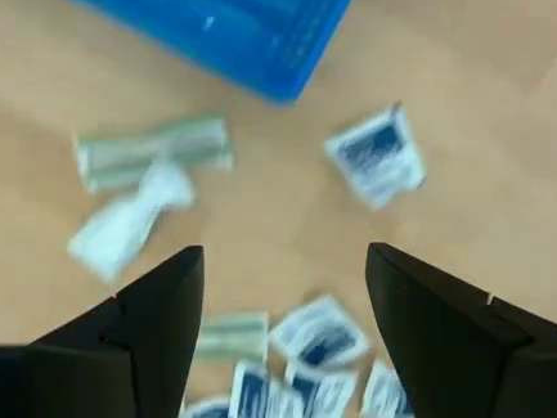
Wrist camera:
Input: width of the square packet?
(A) 0.02 meters
(B) 0.04 meters
Output: (B)
Input: How far back from the lens is the strip?
(A) 0.13 meters
(B) 0.47 meters
(C) 0.89 meters
(D) 0.24 meters
Output: (D)
